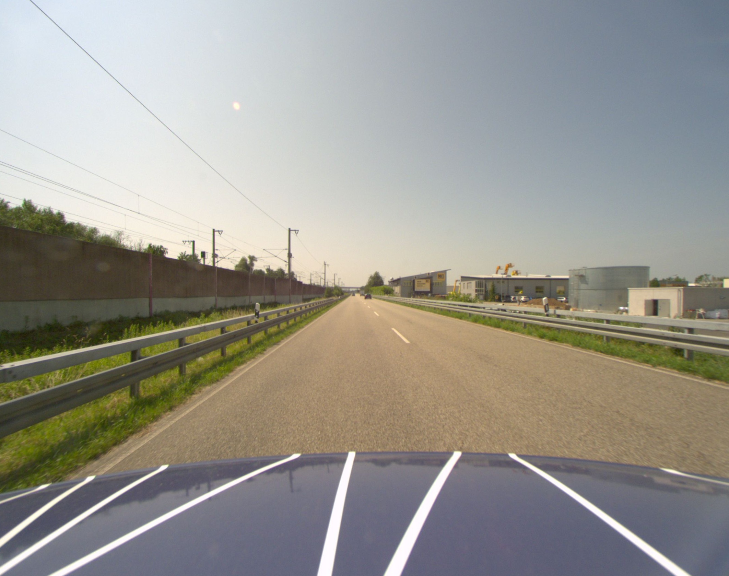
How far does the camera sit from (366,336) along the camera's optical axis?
11923 millimetres

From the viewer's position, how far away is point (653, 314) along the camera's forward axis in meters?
44.7

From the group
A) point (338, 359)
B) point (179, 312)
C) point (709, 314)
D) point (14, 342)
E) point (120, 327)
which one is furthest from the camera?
point (709, 314)

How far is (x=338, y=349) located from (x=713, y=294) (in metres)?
55.2

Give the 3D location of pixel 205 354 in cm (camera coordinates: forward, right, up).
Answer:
(640, -337, -140)

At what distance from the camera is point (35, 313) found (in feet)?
31.2

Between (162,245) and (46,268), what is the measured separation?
66171mm

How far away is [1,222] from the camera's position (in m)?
39.5

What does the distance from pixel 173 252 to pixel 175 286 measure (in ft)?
206

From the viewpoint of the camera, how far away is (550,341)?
9.44 meters

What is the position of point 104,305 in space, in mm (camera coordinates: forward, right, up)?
(12235, -10597, -710)

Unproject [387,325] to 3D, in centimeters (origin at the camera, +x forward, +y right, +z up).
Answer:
(1542, 106, -187)

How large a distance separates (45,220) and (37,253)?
49033mm

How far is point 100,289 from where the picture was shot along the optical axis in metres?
12.1

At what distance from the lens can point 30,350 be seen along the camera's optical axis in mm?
8495

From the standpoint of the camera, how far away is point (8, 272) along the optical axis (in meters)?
8.79

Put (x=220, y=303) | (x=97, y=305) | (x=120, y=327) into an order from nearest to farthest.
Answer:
1. (x=97, y=305)
2. (x=120, y=327)
3. (x=220, y=303)

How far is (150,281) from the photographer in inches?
593

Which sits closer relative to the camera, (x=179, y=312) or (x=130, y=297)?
(x=130, y=297)

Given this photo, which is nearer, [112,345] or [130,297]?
[112,345]

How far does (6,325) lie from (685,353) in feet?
55.0

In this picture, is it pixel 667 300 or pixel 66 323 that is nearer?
pixel 66 323

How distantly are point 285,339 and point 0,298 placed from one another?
8204mm
